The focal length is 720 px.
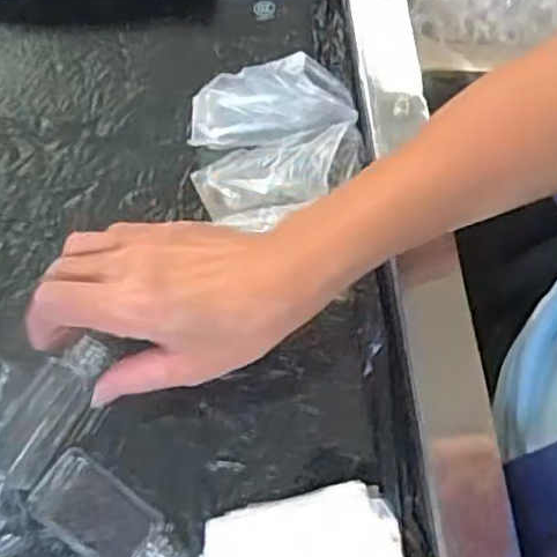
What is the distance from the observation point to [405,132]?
0.41 m

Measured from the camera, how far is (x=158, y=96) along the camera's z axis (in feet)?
1.56

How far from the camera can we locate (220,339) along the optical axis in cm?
33.4

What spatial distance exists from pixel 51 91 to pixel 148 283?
225mm

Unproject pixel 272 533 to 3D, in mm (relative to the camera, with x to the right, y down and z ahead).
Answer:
(-2, 127, 384)

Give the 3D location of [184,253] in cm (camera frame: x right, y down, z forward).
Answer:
(-4.3, -1.3, 33.9)

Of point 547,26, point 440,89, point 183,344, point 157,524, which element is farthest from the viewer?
point 547,26

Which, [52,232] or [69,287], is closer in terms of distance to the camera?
[69,287]

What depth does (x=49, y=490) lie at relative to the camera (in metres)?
0.40

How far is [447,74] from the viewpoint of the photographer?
0.61 meters

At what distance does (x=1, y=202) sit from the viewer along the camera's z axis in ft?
1.51

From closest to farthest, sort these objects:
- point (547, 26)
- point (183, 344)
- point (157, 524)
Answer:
point (183, 344) → point (157, 524) → point (547, 26)

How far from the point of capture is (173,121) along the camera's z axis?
1.540 feet

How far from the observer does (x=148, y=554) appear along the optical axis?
38.1cm

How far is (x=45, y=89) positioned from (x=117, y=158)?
2.97 inches

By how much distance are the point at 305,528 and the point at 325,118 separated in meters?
0.23

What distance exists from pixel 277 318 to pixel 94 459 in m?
0.14

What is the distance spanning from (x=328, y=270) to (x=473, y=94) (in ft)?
0.36

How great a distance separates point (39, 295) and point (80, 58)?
0.22 metres

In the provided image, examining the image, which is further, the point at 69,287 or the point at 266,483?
the point at 266,483

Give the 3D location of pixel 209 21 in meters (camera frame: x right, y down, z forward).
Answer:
(-0.048, -0.181, 0.493)

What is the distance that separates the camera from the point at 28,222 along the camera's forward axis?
45.5 cm
